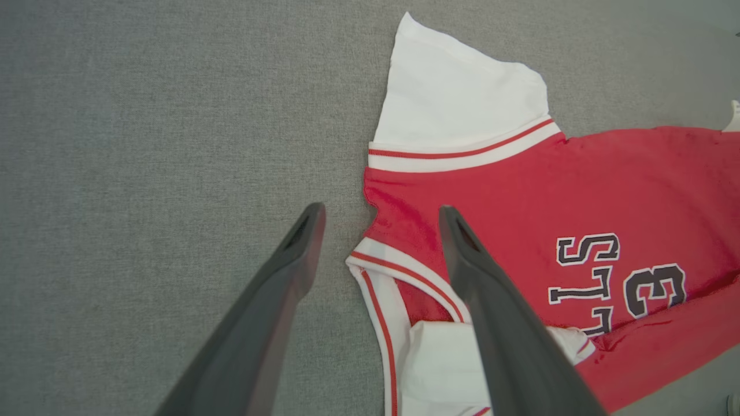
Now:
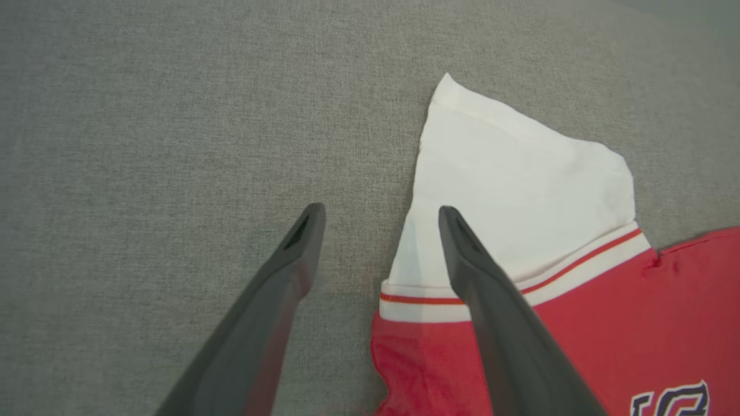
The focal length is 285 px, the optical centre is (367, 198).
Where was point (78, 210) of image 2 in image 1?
[147, 104]
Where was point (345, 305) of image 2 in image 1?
[343, 167]
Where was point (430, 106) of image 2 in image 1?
[396, 37]
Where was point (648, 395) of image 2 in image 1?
[571, 239]
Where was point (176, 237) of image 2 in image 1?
[220, 121]
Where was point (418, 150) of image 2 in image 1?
[389, 66]
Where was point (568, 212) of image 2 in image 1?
[499, 109]
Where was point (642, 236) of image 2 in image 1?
[553, 123]
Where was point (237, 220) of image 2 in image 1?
[264, 110]
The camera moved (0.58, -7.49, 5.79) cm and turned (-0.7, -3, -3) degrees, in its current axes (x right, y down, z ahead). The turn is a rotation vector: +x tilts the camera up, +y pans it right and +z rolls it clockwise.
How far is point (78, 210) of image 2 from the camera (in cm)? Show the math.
Match in image 1: (147, 104)
Lens distortion: too large to triangulate
Estimated depth ≈ 12.5 cm
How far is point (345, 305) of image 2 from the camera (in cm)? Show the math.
Match in image 1: (343, 167)
Lens distortion: small
Without the rotation = (343, 167) rotated by (0.7, 3, 3) degrees = (360, 163)
Disparity in y = 163 - 305 = -142 px
Pixels from centre = 163 - 198 = -35 px
Depth = (focal length * move down - pixels from centre * move ahead) / disparity = (285 * (-7.49) - (-35) * 5.79) / (-142) = (-2134.65 - (-202.65)) / (-142) = -1932 / (-142) = 13.6 cm
